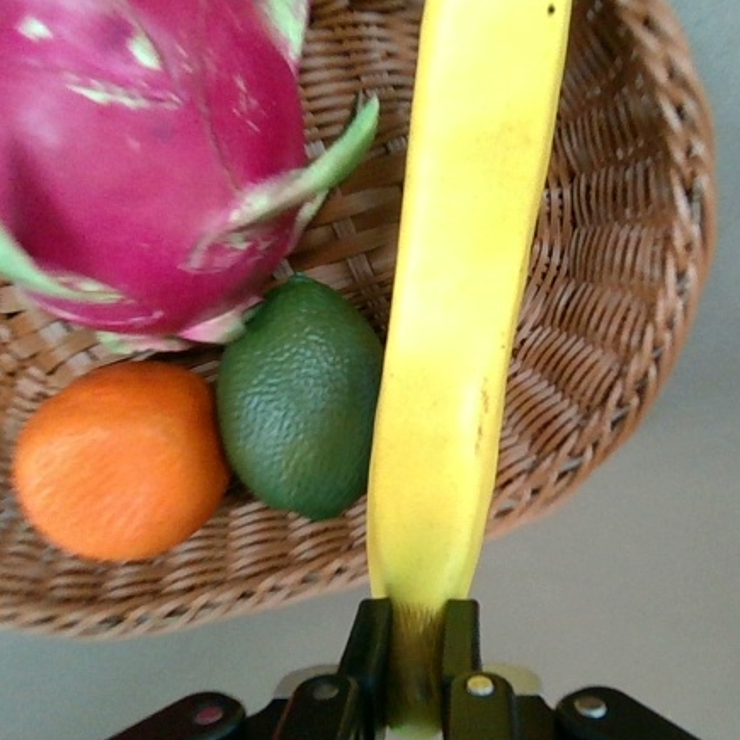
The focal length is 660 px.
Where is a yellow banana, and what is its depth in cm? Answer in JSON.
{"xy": [494, 39], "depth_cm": 14.1}
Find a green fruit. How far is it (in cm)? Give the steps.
Pixel: (300, 376)
Endpoints: (281, 509), (312, 279)
Apparent size = √((312 − 281)² + (509 − 279)²) = 232 px
Physical size ≈ 8.1 cm
Distance from the camera = focal length × physical size ÷ apparent size = 660 × 8.1 ÷ 232 = 23.0 cm
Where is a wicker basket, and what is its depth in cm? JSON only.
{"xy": [625, 230], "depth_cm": 23.6}
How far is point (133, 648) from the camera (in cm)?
32.2
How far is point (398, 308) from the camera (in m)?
0.158
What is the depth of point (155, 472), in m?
0.216
